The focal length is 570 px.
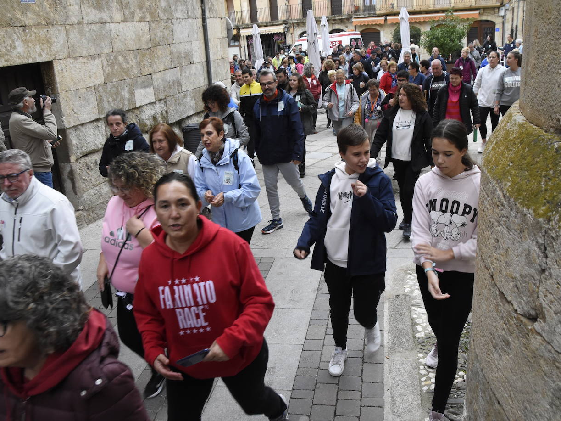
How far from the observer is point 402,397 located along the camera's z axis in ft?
12.4

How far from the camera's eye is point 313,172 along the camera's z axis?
9.93 m

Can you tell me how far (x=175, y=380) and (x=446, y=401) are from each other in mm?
1636

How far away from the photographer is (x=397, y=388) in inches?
153

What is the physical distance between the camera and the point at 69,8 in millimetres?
7455

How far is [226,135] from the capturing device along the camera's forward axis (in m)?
7.02

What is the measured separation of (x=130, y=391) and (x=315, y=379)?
7.45 ft

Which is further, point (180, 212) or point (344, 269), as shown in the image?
point (344, 269)

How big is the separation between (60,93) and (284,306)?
4.29 meters

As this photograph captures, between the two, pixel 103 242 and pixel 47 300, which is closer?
pixel 47 300

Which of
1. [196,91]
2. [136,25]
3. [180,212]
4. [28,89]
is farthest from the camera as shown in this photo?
[196,91]

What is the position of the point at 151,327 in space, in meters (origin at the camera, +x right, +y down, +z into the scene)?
(-0.64, 0.58, 2.79)

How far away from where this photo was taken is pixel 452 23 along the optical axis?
23.5 meters

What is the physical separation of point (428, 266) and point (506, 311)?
4.37ft

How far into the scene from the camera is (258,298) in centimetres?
272

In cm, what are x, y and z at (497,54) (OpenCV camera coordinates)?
(379, -273, 993)

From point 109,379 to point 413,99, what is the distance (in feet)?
16.7

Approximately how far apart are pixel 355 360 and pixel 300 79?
289 inches

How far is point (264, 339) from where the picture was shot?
3011 mm

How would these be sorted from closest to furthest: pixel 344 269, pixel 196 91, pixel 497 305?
pixel 497 305, pixel 344 269, pixel 196 91

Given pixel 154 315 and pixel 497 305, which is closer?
pixel 497 305

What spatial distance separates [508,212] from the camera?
1771mm

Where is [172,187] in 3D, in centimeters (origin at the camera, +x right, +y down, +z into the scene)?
(-53, -11, 275)
